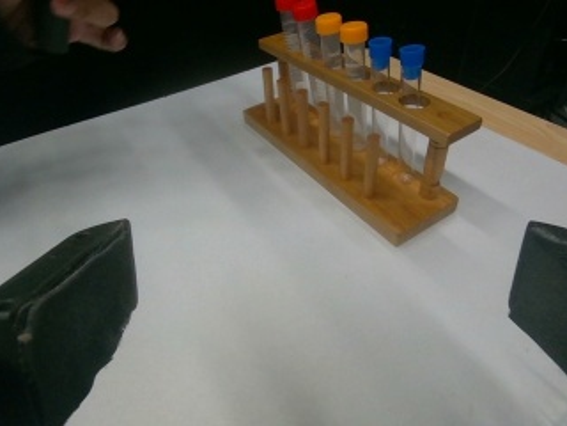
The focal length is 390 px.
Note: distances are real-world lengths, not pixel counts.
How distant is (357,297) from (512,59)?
1.436 m

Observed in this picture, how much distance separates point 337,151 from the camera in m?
0.362

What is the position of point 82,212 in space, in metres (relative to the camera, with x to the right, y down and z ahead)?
(-0.183, -0.001, 0.349)

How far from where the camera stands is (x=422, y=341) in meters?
0.236

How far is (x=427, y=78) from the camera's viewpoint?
21.44 inches

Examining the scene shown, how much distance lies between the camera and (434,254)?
0.935ft

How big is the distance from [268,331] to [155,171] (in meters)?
0.218

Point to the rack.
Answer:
(367, 134)

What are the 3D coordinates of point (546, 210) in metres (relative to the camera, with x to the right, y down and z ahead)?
(0.213, -0.002, 0.310)

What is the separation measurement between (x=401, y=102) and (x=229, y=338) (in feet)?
0.683

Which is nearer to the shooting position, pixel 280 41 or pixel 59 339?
pixel 59 339

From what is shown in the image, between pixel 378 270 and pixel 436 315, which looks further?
pixel 378 270

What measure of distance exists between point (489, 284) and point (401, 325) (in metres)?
0.072

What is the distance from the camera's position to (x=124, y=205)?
1.154ft

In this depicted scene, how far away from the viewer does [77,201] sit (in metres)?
0.361

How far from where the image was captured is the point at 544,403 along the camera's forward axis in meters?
0.205

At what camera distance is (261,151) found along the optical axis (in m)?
0.399

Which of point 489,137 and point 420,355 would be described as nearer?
point 420,355
